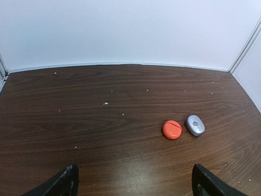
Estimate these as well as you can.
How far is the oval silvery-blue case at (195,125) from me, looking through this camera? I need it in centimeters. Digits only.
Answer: 34
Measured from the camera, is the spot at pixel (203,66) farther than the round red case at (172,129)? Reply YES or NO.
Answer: YES
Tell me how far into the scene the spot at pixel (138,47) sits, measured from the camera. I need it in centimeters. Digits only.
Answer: 48
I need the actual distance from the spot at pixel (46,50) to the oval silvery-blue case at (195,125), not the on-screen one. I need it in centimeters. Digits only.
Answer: 52
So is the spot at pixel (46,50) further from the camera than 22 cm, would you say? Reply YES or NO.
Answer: YES
